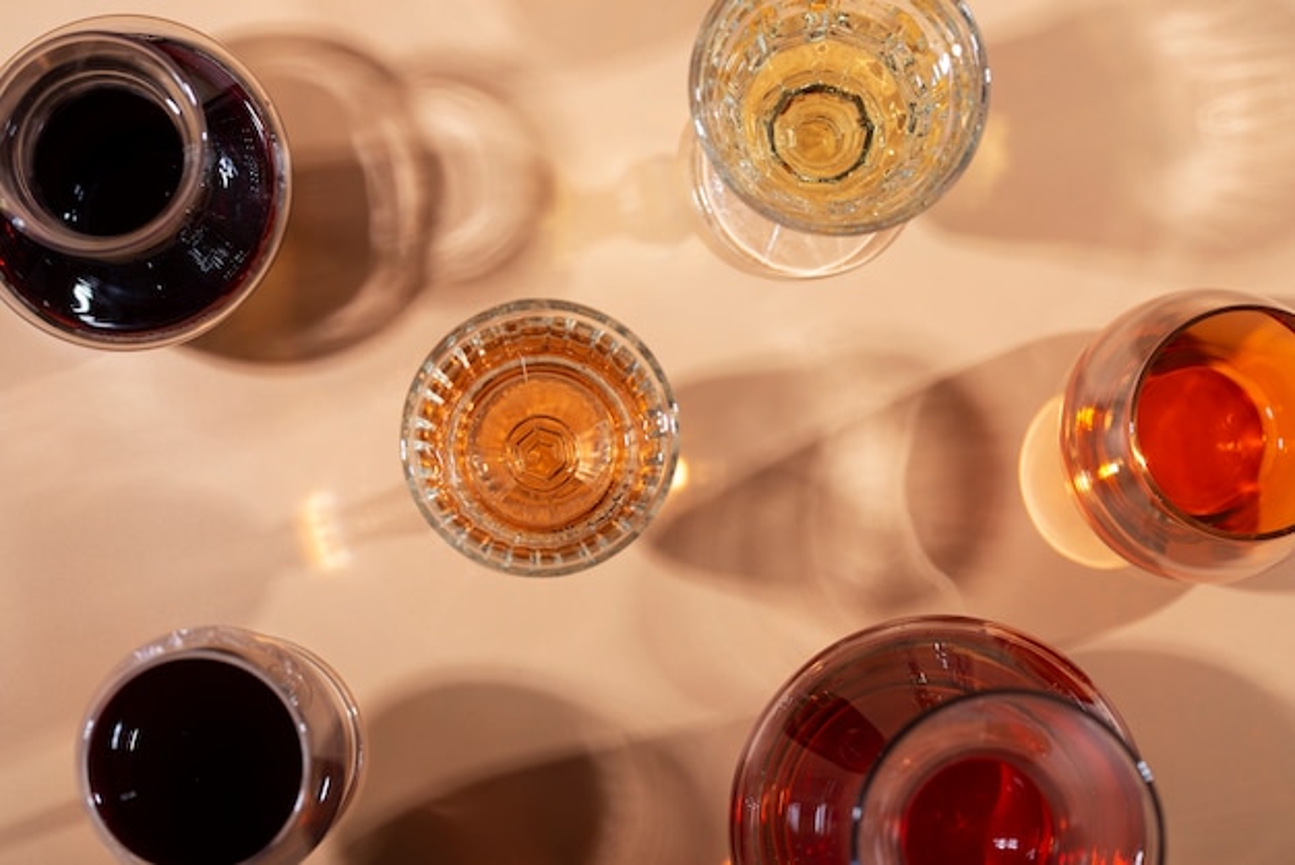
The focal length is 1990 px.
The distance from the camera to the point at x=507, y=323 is 597 millimetres.
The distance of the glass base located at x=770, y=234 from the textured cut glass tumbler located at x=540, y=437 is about 95 millimetres.
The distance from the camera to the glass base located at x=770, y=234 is 616 millimetres.
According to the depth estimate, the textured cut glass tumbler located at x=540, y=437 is 619 millimetres from the camera.
